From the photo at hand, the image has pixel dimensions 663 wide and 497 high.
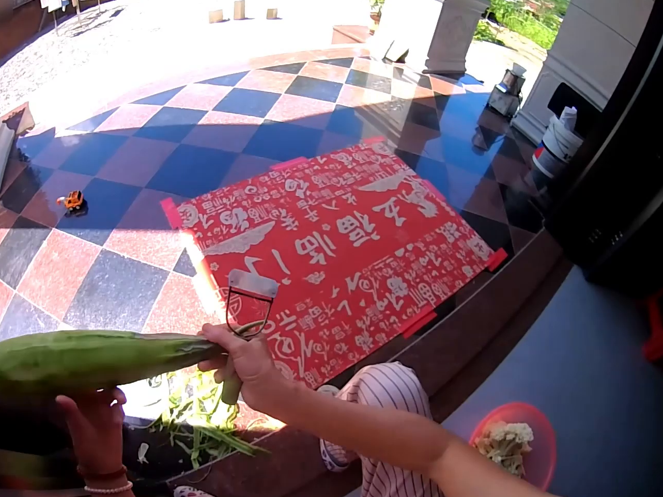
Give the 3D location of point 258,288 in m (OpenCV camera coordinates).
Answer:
(-0.091, 0.049, 0.388)

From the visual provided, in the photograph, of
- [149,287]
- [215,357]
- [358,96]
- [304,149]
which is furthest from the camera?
[358,96]

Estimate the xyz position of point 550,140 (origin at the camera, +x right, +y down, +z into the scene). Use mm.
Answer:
(1490, -719, 1687)

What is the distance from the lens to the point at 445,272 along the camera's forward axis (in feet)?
3.64

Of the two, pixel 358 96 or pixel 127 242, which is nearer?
pixel 127 242

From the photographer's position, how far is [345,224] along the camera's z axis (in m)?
1.15

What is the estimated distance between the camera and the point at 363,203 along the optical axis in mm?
1245

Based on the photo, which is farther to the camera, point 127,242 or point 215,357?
point 127,242

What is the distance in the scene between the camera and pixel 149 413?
63.0 centimetres

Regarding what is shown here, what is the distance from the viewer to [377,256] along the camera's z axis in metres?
1.09

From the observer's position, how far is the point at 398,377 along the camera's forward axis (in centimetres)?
37.5

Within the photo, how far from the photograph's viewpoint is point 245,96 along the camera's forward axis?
1.65m

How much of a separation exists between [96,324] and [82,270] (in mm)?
230

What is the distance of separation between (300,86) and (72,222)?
153.1 centimetres

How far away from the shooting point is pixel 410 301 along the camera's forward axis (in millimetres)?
1008

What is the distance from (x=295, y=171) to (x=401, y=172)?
1.647 ft

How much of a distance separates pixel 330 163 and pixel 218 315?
82.1 centimetres

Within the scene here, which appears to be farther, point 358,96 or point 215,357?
point 358,96

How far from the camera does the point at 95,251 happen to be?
2.891ft

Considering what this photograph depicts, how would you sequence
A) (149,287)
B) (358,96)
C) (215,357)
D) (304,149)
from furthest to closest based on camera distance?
1. (358,96)
2. (304,149)
3. (149,287)
4. (215,357)

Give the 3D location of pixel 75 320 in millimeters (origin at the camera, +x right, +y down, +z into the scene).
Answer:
(-785, 224, 725)

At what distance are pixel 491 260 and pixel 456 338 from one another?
461 mm

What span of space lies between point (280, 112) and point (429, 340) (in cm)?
132.1
